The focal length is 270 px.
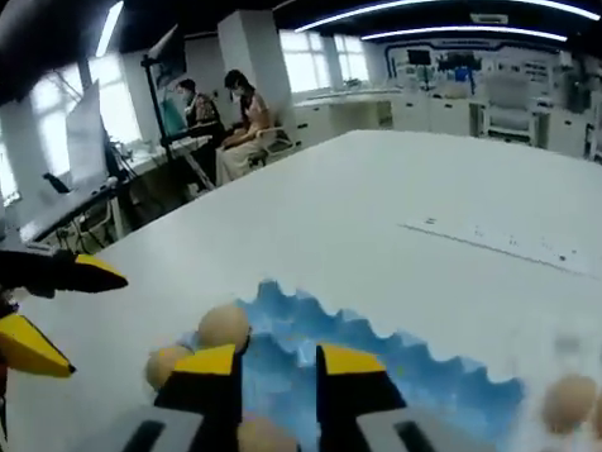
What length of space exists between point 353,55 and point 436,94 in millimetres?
4737

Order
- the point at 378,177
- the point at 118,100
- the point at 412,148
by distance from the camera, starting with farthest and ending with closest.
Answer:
the point at 118,100
the point at 412,148
the point at 378,177

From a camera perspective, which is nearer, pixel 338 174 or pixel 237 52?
pixel 338 174

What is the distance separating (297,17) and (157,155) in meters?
4.449

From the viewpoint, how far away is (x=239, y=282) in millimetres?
294

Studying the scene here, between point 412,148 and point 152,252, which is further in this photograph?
point 412,148

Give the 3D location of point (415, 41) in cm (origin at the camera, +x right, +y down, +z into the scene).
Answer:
(304.8, -468.0, 512.6)

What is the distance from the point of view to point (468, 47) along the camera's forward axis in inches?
172.01

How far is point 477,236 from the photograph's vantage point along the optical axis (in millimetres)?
284

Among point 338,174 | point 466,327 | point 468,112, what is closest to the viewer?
point 466,327

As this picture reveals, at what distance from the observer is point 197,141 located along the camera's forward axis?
186.3 cm

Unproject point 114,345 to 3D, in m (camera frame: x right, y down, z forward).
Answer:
(-0.200, 0.132, 0.215)

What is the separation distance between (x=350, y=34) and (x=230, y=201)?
22.592 ft

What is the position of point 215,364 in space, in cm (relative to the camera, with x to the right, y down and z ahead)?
(-3.0, 5.1, 8.4)

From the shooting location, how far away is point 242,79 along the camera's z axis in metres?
1.940

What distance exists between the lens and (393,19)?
15.186 ft

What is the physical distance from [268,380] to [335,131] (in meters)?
3.076

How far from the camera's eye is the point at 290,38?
4.686 m

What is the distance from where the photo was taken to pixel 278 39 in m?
3.651

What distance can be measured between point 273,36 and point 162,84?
3.080 metres

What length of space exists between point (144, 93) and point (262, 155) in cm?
301.2

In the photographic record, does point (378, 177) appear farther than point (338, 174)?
No

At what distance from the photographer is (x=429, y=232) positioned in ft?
1.031
